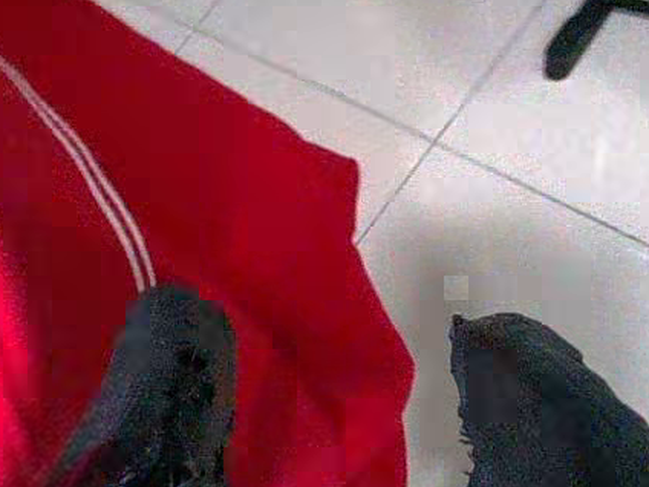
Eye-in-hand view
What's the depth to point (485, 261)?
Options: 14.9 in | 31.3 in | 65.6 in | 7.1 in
31.3 in
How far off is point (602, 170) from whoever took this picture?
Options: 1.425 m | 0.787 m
0.787 m
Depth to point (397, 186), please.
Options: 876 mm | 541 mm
876 mm
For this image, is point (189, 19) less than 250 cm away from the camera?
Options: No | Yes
Yes
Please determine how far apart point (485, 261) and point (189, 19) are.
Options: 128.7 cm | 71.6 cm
71.6 cm
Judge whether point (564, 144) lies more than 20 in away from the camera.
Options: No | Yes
Yes
